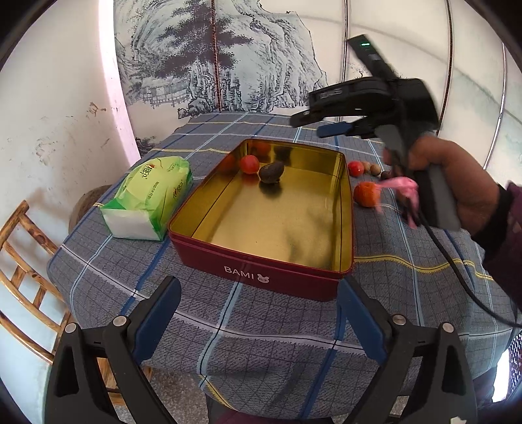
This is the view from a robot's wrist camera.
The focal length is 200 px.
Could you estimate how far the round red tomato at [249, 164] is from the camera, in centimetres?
Roughly 32.0 cm from the viewpoint.
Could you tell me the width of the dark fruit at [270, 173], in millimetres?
I'd estimate 40 mm.
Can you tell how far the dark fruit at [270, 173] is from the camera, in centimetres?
Its depth is about 30.2 cm.
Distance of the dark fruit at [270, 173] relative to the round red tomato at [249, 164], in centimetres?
approx 4.4 cm
